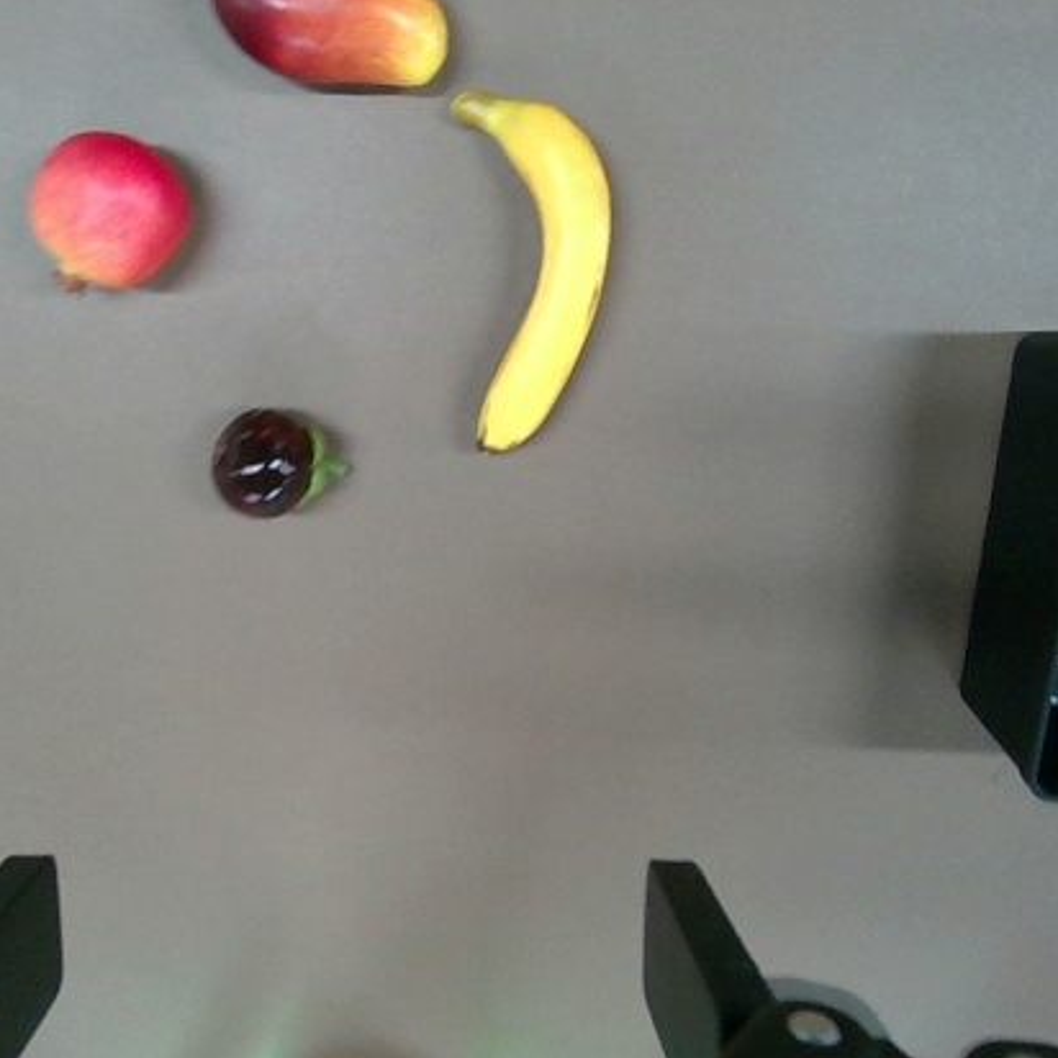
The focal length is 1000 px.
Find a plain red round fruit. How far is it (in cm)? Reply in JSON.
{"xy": [106, 199], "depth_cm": 49.7}
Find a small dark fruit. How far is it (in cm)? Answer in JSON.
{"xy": [278, 463], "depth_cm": 54.4}
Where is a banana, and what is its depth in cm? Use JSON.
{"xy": [550, 152], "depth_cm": 50.8}
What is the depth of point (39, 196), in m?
0.506
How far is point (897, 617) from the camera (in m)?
0.591
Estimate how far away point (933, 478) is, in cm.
56.9
